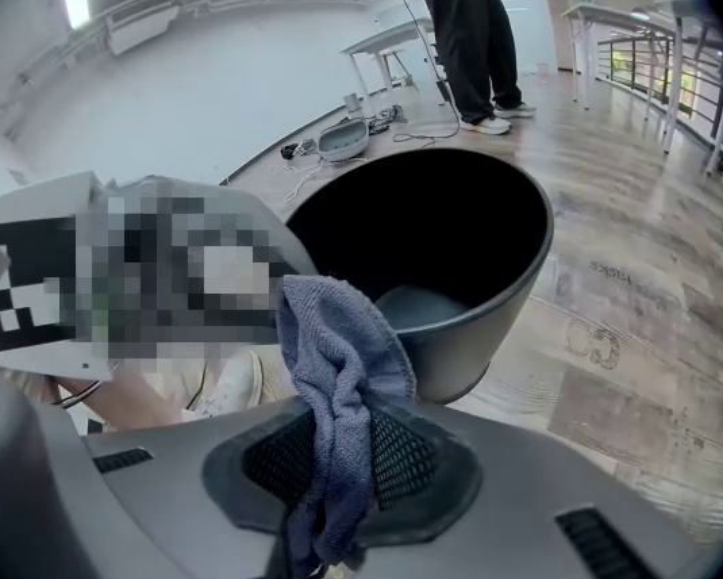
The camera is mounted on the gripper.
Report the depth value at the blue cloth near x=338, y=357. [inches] 3.7 in
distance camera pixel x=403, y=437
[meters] 0.067 m
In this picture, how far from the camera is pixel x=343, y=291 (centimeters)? 9.9 cm
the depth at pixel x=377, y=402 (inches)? 3.5 in
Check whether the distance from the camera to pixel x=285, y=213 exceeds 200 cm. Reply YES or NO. NO
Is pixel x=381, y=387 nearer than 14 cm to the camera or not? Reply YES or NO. YES
